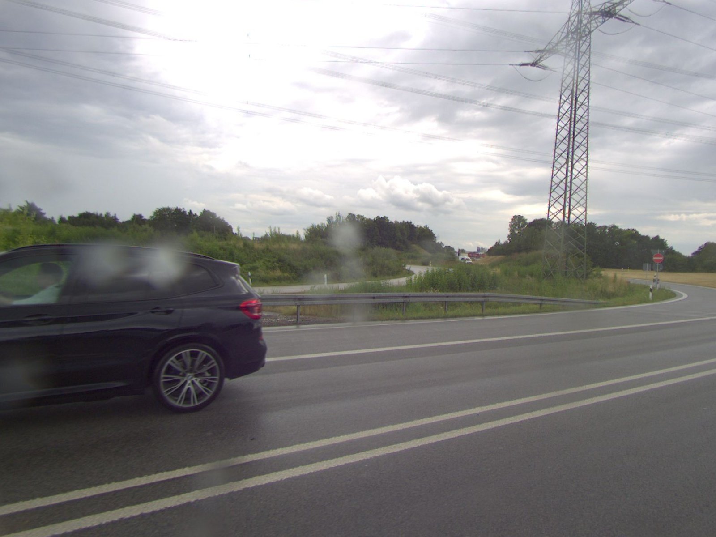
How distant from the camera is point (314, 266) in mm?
43739

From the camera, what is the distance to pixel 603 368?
7.03 meters

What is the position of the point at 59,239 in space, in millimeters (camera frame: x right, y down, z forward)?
(-22145, -2055, 33286)

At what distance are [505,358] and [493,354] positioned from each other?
38 cm

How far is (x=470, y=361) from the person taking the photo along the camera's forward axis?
7.23 meters

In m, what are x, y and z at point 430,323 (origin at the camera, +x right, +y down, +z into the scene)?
(2.06, 1.50, 12.49)

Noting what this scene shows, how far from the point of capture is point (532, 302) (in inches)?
830

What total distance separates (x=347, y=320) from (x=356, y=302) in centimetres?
34

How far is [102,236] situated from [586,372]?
36566mm

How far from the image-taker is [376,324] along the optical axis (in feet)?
18.3

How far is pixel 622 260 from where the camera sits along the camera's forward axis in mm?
37962

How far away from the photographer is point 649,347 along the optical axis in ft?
29.3

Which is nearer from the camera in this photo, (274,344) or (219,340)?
(219,340)

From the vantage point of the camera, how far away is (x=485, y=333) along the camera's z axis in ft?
35.6

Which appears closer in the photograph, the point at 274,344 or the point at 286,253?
the point at 274,344

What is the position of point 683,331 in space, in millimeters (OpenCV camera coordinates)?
(8936, 1661, 11881)

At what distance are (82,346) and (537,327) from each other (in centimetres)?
1110

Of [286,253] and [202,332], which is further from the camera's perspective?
[286,253]

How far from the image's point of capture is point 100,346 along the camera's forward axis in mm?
4133

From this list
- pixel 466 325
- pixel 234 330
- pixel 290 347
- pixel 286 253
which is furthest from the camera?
pixel 286 253

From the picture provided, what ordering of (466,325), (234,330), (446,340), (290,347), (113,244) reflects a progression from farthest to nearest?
(113,244), (466,325), (446,340), (290,347), (234,330)

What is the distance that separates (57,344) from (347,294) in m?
3.12

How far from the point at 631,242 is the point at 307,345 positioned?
1586 inches
